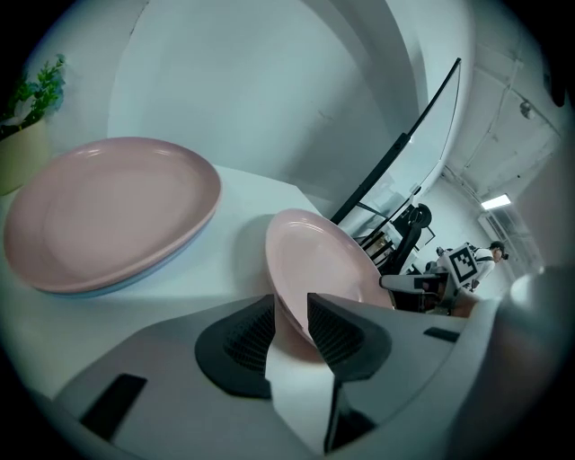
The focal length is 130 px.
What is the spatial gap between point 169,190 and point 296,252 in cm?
20.4

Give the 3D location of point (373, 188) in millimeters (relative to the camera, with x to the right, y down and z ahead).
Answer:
(327, -162, 476)

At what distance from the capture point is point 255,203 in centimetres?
25.0

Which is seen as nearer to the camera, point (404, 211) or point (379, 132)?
point (379, 132)

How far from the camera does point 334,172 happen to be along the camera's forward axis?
2.585 feet

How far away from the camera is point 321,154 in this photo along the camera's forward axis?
0.630m

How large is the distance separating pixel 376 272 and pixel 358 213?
1.482 metres

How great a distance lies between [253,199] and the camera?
0.255 meters

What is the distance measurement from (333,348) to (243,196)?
0.253 meters

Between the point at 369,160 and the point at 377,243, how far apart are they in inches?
73.30

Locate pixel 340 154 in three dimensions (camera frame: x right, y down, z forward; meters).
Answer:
(0.283, -0.423, 0.691)

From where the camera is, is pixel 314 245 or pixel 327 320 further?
pixel 314 245

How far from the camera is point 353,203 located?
0.502 m

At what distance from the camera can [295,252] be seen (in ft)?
0.672

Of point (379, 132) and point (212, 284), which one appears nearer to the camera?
point (212, 284)

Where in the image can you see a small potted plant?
[31,108]

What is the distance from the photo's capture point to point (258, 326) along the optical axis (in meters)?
0.069

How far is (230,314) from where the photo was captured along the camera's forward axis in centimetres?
6.4
